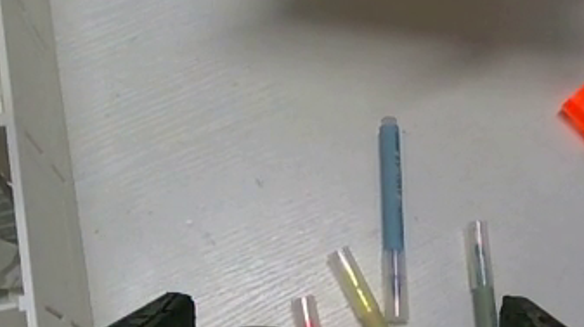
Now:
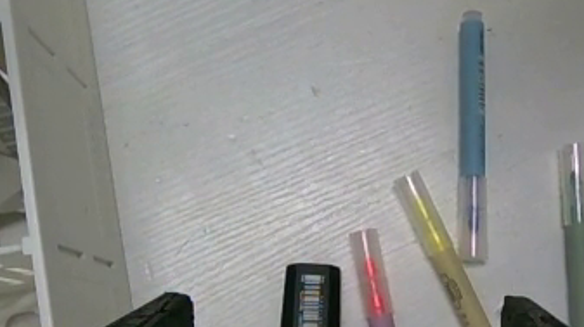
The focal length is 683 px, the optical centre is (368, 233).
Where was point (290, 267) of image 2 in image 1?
out of view
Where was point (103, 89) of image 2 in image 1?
[77, 184]
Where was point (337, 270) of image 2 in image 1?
out of view
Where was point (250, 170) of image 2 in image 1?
[205, 249]
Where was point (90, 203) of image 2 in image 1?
[68, 276]
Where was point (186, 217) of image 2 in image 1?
[149, 290]
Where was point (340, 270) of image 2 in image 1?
out of view
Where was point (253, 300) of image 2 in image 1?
out of view
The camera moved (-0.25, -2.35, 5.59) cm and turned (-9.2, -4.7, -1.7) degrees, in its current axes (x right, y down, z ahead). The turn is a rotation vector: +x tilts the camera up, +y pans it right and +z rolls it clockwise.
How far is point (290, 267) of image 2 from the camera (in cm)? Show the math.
Match in image 1: out of view, so can't triangulate
Depth by eye ≈ 29.8 cm
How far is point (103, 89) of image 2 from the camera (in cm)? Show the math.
Match in image 1: (77, 184)
Lens distortion: small
With the camera's turn undone = (77, 184) rotated by (9.2, 4.7, 1.7) degrees = (138, 67)
Disparity in x = 138 − 103 = 35 px
Pixels from centre = 138 − 368 = -230 px
Depth = (focal length × move right − pixels from centre × move ahead) ÷ disparity = (683 × (-0.25) − (-230) × 5.59) ÷ 35 = (-170.75 − (-1285.7)) ÷ 35 = 1114.95 ÷ 35 = 31.9 cm
